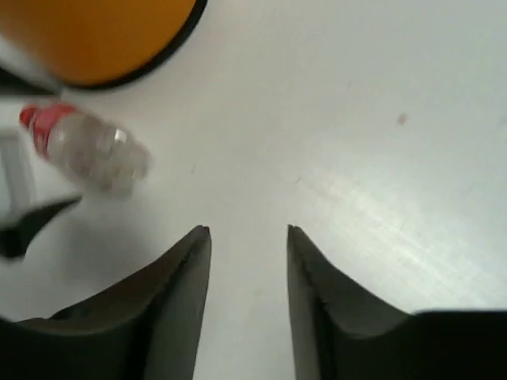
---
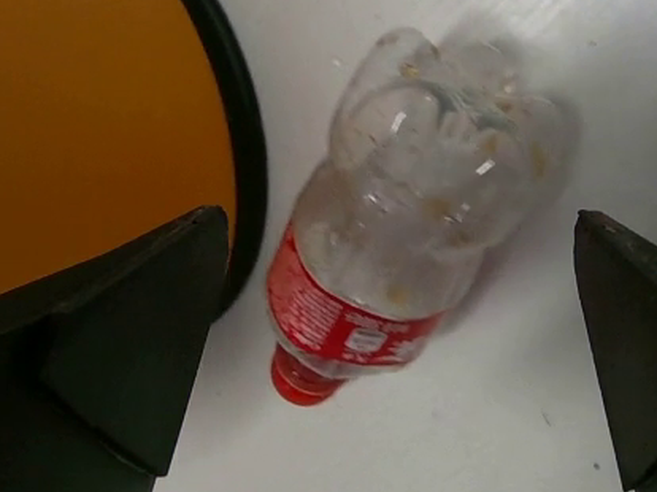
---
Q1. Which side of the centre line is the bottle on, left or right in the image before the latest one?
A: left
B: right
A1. A

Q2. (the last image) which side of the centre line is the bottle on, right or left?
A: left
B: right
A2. B

